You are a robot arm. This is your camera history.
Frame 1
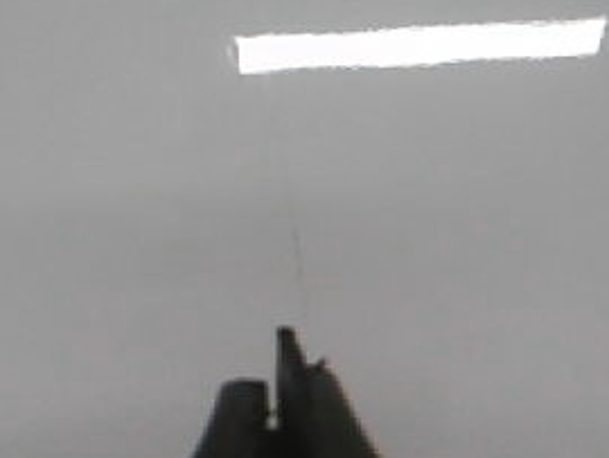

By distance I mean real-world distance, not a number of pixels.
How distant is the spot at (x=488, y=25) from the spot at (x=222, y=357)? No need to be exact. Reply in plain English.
About 0.12 m, straight-line.
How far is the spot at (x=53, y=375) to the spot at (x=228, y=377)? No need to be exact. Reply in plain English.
approx 0.05 m
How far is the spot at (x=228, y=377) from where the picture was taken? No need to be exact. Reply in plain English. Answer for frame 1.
0.30 m, roughly.
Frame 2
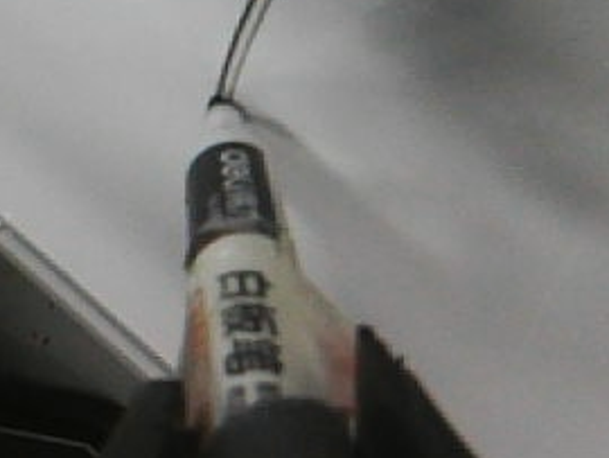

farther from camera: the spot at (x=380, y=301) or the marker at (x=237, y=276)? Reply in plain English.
The spot at (x=380, y=301) sits farther back.
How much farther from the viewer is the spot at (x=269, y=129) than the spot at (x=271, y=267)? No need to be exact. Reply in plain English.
Roughly 0.06 m farther from the camera.
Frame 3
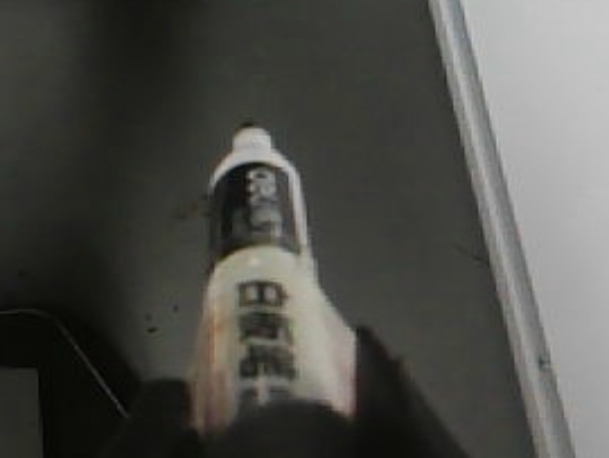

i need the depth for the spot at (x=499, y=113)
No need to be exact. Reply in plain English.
Close to 0.47 m.
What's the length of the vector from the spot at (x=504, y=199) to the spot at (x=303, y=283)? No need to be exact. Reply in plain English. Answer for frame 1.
It's about 0.06 m.
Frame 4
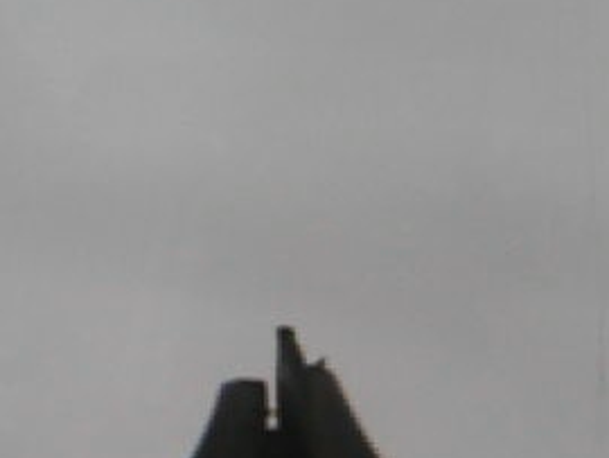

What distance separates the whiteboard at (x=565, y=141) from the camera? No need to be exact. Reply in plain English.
That's 0.33 m.
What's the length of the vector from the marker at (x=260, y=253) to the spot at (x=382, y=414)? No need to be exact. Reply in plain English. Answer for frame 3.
I get 0.04 m.
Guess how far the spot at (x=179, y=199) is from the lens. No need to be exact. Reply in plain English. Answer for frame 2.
Around 0.23 m.
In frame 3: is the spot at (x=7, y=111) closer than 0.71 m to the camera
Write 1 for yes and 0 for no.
0
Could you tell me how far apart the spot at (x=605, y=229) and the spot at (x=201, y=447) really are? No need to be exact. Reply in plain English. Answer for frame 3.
It comes to 0.35 m.
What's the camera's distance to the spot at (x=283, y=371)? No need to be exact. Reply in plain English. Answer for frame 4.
0.35 m.
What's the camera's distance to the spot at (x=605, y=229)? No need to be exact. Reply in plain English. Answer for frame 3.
It's roughly 0.42 m from the lens.
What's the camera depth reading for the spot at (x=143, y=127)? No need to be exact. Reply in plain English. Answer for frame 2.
Maybe 0.22 m.
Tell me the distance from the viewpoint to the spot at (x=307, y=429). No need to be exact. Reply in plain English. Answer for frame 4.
That's 0.10 m.
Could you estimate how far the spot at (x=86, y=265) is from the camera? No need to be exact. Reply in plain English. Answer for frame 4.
Around 0.37 m.
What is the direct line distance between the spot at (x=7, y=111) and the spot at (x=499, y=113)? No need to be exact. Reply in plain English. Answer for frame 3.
Around 0.84 m.
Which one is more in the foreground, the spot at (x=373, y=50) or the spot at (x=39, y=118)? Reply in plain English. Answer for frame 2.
Pretty sure it's the spot at (x=373, y=50).
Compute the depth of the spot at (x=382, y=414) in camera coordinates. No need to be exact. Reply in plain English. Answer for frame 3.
That's 0.10 m.
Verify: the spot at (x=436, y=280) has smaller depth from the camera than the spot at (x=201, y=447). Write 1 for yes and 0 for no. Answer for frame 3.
0
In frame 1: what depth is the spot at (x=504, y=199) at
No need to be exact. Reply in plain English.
Estimated at 0.30 m.
